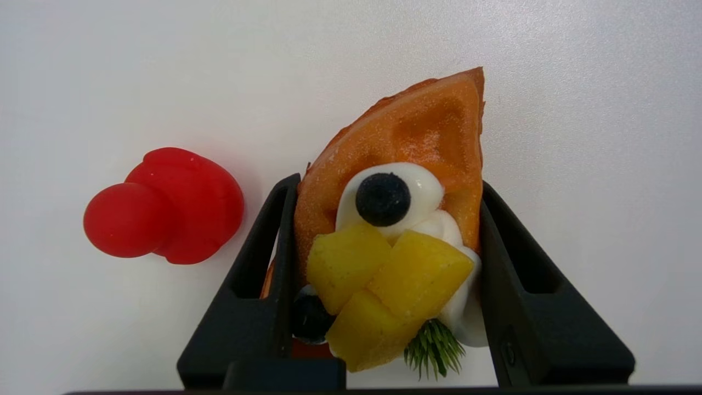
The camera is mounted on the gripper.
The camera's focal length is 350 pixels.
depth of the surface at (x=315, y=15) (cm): 13.4
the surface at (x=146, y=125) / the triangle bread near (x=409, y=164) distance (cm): 11.8
